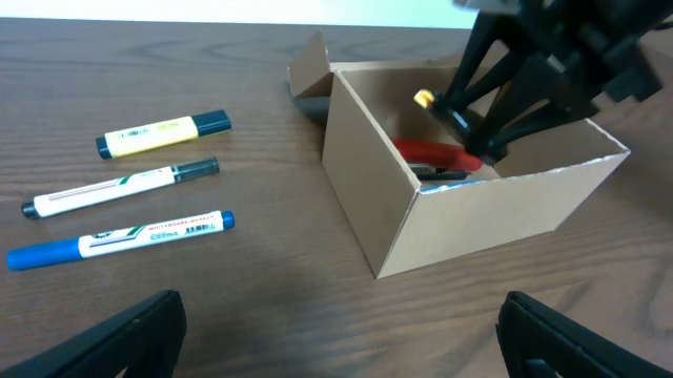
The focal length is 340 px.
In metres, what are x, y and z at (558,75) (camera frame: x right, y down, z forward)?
(0.114, -0.060, 0.176)

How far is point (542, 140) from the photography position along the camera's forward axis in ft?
1.03

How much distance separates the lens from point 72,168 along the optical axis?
0.940ft

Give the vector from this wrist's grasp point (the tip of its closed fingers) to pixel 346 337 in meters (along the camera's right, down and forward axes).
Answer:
(0.006, 0.064, 0.129)

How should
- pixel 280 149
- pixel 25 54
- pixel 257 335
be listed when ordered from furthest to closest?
pixel 25 54, pixel 280 149, pixel 257 335

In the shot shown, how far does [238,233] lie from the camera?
0.875 feet

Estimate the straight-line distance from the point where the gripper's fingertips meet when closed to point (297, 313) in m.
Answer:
0.15

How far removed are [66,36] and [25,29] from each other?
0.05m

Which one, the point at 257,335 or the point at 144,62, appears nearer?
the point at 257,335

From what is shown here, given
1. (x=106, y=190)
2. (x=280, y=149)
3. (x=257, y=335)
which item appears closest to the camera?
(x=257, y=335)

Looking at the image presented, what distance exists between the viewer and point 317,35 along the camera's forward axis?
293 millimetres

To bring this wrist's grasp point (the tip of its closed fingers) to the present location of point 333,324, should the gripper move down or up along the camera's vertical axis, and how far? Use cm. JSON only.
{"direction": "down", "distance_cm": 5.7}

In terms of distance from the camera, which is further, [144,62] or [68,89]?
[144,62]

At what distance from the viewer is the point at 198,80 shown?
1.343 feet

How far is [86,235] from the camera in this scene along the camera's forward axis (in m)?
0.23

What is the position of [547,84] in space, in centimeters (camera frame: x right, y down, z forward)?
(11.1, -5.6, 18.1)

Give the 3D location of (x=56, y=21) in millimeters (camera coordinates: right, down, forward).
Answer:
(-381, -227, 455)

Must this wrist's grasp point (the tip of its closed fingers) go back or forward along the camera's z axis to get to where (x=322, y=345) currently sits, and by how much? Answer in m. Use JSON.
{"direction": "forward", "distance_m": 0.123}

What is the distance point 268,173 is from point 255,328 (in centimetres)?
14.4

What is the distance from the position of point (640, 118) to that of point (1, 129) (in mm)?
806

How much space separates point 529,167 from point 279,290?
0.26 m

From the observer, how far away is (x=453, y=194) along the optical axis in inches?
7.83

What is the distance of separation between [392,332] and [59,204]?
257 millimetres

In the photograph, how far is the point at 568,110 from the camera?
0.701ft

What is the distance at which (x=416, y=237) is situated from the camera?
22.5 centimetres

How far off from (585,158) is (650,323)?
13.9 cm

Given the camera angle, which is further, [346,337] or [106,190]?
[106,190]
